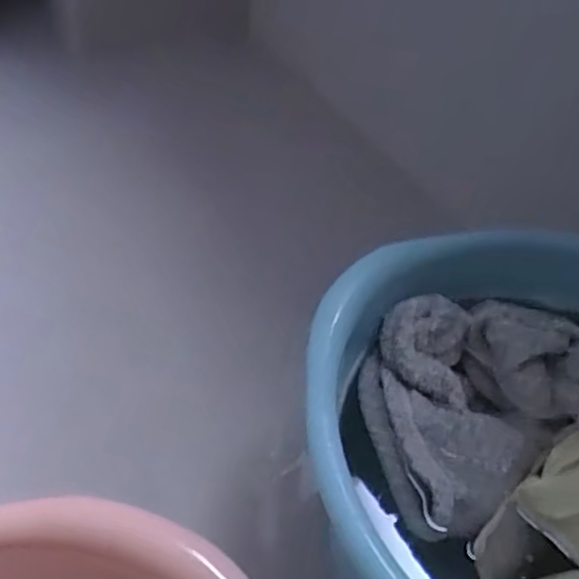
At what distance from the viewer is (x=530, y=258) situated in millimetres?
433

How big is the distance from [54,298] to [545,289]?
76.1 centimetres

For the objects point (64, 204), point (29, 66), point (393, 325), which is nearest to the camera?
point (393, 325)

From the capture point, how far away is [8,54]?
847mm

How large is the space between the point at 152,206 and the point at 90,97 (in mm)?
179

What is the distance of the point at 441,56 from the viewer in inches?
21.65

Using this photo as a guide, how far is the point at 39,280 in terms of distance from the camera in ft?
3.20

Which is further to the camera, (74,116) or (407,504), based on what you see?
(74,116)

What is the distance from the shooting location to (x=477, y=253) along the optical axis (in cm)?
43.4

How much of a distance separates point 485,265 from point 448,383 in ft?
0.30

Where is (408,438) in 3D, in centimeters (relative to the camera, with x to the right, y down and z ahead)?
(7.2, 9.0, 38.4)

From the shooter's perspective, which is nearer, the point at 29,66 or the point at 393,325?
the point at 393,325

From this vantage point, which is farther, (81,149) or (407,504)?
(81,149)

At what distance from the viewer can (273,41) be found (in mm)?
632

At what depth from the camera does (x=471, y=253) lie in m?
0.43

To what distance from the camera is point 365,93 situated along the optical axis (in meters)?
0.68

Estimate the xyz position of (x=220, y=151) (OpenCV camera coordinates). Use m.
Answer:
(-0.095, -0.189, 0.857)

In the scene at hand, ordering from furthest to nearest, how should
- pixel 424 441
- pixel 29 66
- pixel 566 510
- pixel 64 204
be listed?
pixel 64 204 → pixel 29 66 → pixel 424 441 → pixel 566 510

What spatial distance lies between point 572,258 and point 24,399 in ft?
2.75

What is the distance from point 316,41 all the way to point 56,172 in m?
0.50

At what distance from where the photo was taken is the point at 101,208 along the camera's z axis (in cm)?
94.7

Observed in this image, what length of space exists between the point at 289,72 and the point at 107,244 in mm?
429

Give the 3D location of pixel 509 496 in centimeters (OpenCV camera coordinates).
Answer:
(12.4, 11.7, 36.2)
